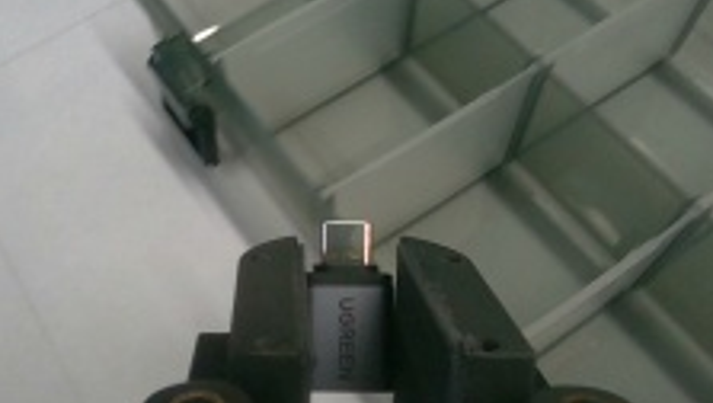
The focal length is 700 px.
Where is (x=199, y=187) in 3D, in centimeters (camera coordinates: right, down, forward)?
(-4.7, -0.4, 20.4)

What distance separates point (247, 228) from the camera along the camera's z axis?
0.648 feet

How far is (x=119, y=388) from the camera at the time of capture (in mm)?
174

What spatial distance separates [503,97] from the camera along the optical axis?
0.561 ft

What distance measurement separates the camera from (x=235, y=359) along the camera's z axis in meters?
0.072

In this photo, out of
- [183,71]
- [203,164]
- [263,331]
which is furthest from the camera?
[203,164]

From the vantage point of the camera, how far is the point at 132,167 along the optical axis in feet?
0.681

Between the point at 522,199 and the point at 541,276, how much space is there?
2.3cm

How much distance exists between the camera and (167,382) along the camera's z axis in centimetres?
17.5

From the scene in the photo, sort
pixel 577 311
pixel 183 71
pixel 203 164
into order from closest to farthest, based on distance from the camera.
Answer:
pixel 577 311 → pixel 183 71 → pixel 203 164

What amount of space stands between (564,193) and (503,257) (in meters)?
0.023

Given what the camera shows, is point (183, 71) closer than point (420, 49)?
Yes

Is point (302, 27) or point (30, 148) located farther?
point (30, 148)

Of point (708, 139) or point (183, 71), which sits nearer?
point (183, 71)

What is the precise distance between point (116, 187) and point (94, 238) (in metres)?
0.018

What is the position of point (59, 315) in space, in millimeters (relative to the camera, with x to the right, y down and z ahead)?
(-83, 31, 184)

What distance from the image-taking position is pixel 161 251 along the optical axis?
0.194 metres

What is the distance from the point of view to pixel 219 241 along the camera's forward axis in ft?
0.642

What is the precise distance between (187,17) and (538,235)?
12.5 centimetres

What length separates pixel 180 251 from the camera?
194mm

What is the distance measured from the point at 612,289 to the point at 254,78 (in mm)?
103

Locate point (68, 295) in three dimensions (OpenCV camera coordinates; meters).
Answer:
(-0.081, 0.026, 0.187)

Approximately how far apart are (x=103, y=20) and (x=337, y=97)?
0.289 feet
